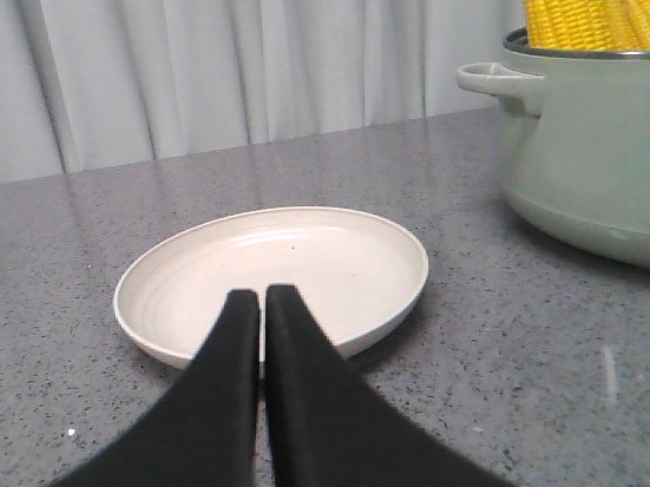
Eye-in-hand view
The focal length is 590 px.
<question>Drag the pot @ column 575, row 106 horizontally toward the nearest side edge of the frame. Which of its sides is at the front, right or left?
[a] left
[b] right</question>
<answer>b</answer>
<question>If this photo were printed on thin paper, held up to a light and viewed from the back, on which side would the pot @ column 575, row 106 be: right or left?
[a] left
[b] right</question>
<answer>a</answer>
